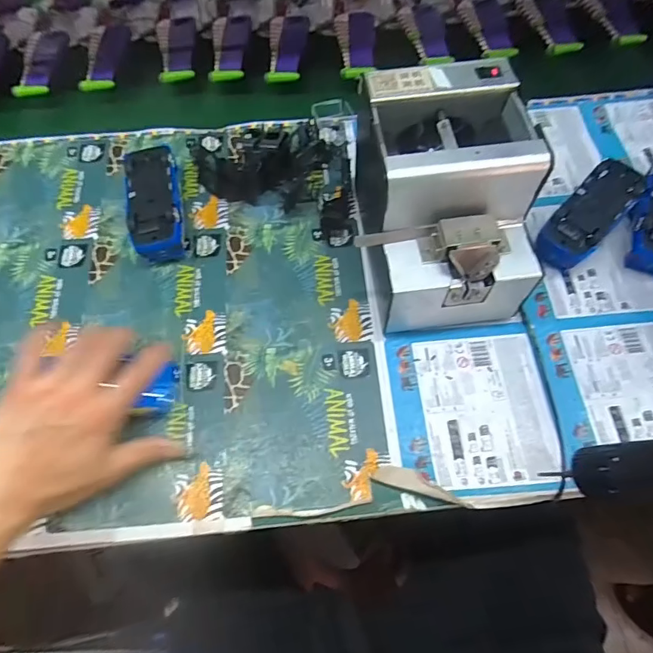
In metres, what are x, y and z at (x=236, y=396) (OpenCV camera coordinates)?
(-0.081, 0.063, 0.413)

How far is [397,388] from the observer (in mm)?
414

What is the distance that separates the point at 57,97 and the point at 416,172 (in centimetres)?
52.4

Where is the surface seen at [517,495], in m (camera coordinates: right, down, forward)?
(0.155, 0.137, 0.371)

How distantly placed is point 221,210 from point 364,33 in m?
0.32

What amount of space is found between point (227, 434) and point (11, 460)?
0.509ft

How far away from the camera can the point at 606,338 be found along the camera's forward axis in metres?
0.43

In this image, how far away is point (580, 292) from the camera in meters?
0.45

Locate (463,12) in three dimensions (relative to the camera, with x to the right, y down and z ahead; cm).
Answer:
(18.6, -42.6, 62.0)

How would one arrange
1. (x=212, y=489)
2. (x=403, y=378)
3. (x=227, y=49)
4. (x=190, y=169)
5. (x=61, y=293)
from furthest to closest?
(x=227, y=49) > (x=190, y=169) > (x=61, y=293) > (x=403, y=378) > (x=212, y=489)

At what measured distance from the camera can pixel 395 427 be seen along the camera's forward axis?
39.8cm

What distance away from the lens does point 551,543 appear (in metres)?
0.54

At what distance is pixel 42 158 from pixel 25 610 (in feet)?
3.00

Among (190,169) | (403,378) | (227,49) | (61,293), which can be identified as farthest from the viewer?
(227,49)

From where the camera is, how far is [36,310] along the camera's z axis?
17.94 inches

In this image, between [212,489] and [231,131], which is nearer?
[212,489]

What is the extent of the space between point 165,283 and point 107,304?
60 mm

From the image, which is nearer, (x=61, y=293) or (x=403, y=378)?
(x=403, y=378)

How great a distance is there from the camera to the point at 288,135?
19.53 inches

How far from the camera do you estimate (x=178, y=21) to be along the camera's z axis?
621 millimetres

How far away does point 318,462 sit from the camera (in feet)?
1.26

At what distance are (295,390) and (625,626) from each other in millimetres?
1017
